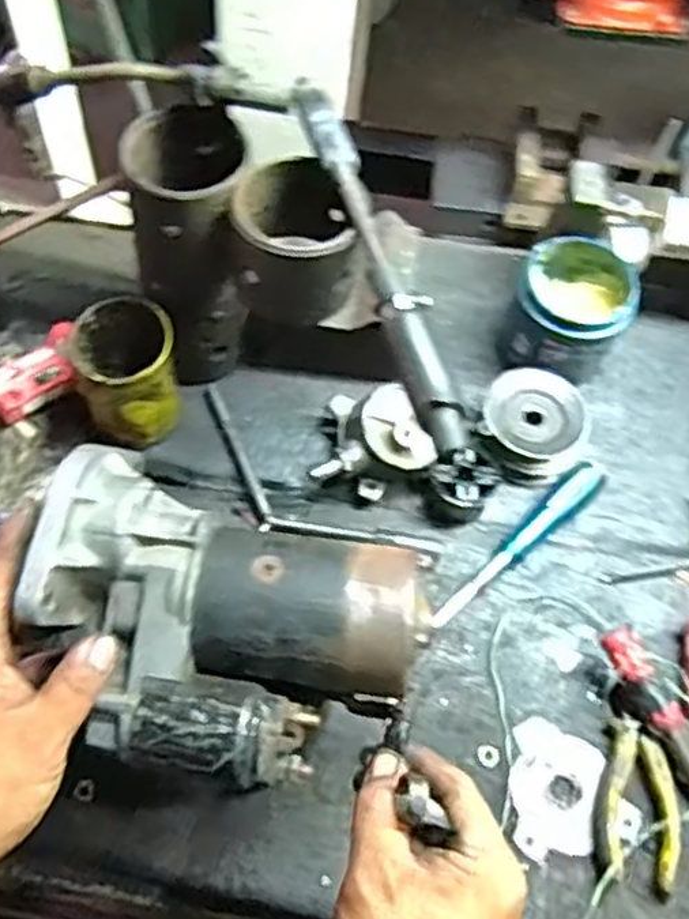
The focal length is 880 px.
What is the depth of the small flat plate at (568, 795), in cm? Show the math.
Edge pixels: (541, 716), (541, 865)
Physical size parallel to the image plane ≈ 9.9 cm
Size in pixels = 865 − 716 = 149 px
Distance = focal length × physical size ÷ size in pixels = 880 × 9.9 ÷ 149 = 58.5 cm
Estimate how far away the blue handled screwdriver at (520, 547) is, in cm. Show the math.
Edge pixels: (431, 623), (601, 466)
Physical size parallel to the image plane ≈ 17.4 cm
Size in pixels = √((601 − 431)² + (623 − 466)²) = 231 px
Distance = focal length × physical size ÷ size in pixels = 880 × 17.4 ÷ 231 = 66.3 cm
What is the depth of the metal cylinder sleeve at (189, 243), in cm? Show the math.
Edge pixels: (182, 102), (181, 383)
Physical size parallel to the image plane ≈ 22.1 cm
Size in pixels = √((182 − 181)² + (383 − 102)²) = 281 px
Distance = focal length × physical size ÷ size in pixels = 880 × 22.1 ÷ 281 = 69.2 cm
